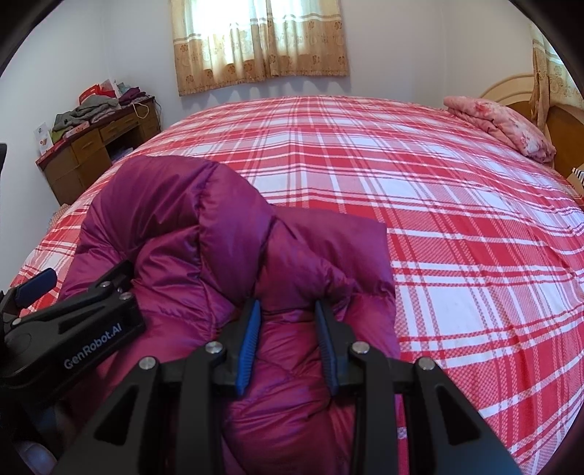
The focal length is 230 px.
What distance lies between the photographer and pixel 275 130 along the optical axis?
431mm

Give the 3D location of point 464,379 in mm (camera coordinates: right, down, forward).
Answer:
(111, 80, 93)

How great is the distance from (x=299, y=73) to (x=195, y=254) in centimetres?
202.7

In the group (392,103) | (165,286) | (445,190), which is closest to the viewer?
(165,286)

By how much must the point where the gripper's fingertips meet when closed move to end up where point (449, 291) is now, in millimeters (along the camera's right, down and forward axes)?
(122, -6, 11)

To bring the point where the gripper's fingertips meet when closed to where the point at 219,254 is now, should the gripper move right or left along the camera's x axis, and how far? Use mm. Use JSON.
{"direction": "left", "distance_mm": 36}

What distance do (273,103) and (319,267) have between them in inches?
34.39

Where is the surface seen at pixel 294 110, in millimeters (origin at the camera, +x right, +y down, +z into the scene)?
(21, -425, 596)

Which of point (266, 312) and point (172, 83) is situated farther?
point (172, 83)

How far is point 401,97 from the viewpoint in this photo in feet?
4.78

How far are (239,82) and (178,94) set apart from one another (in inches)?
26.15

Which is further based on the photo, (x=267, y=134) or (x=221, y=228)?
(x=267, y=134)

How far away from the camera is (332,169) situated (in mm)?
281

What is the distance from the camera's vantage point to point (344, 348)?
79 mm

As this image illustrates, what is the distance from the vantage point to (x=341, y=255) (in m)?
0.12

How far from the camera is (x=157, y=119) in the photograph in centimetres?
178.3

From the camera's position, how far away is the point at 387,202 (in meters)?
0.22

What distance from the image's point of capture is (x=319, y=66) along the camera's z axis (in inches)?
55.94

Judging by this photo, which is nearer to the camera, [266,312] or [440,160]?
[266,312]

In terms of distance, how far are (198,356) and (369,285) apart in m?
0.09

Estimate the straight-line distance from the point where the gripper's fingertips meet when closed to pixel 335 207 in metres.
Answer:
0.13

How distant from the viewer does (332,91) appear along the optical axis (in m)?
1.58

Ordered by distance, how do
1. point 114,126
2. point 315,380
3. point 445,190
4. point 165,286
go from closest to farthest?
point 315,380, point 165,286, point 445,190, point 114,126

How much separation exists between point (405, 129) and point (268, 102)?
63.3cm

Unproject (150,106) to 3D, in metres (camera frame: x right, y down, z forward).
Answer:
(-1.369, -1.442, 1.632)

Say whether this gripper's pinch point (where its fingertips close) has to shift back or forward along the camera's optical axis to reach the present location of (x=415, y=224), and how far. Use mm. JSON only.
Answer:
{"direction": "forward", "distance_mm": 66}

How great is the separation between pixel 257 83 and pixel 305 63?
0.46 meters
